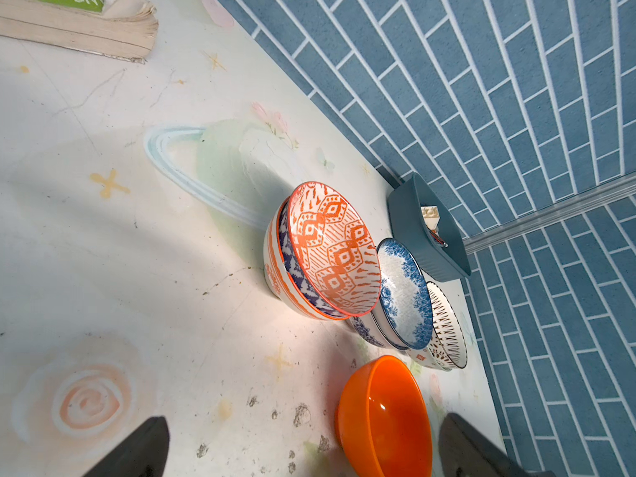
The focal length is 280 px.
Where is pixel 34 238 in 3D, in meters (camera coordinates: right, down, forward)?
(-0.162, 0.000, 0.151)

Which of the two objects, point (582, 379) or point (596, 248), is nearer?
point (582, 379)

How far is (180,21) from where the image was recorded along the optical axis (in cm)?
32.5

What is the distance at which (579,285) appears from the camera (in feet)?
2.233

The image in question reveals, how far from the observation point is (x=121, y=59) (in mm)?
243

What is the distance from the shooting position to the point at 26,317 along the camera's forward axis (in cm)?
13.5

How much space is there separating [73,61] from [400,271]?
1.202 feet

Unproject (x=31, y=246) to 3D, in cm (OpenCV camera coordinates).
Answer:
(-16.2, 0.4, 14.9)

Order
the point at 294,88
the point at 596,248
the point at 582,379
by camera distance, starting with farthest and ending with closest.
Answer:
the point at 596,248
the point at 582,379
the point at 294,88

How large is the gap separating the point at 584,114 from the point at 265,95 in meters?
0.626

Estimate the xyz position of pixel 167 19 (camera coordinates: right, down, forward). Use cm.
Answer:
(-16.4, -22.0, 31.0)

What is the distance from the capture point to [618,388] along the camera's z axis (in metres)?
0.578

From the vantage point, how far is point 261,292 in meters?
0.259

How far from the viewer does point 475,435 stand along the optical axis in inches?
3.11

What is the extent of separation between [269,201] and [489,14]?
43.8 centimetres

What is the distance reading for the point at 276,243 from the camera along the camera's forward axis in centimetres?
21.5

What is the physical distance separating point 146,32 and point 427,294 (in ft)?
1.240

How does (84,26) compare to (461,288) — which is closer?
(84,26)

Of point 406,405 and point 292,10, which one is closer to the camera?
point 406,405

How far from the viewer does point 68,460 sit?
12.5cm

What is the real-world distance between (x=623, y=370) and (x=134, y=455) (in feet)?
2.831

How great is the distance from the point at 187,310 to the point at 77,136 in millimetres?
137

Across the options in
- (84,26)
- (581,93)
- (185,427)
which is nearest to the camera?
(185,427)
